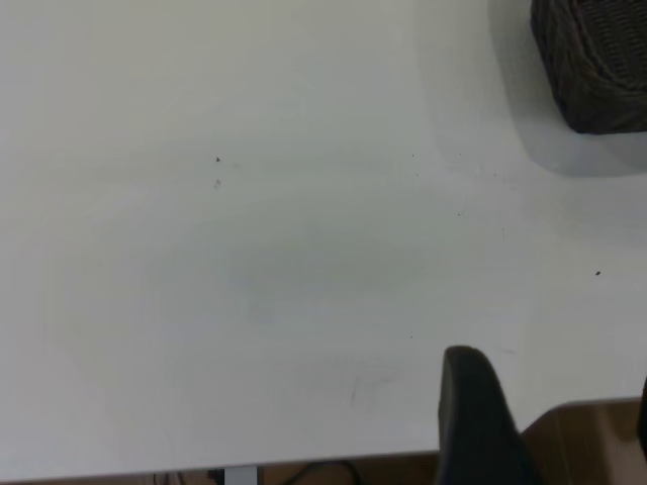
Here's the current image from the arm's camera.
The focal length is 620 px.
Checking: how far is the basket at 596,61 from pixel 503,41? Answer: Looks like 14.4 centimetres.
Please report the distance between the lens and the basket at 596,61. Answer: Maybe 40.6 centimetres.
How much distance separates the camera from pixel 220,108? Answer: It's about 51.0 centimetres away.
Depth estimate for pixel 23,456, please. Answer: Maybe 40.0 centimetres.
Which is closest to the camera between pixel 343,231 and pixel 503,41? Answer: That would be pixel 343,231.
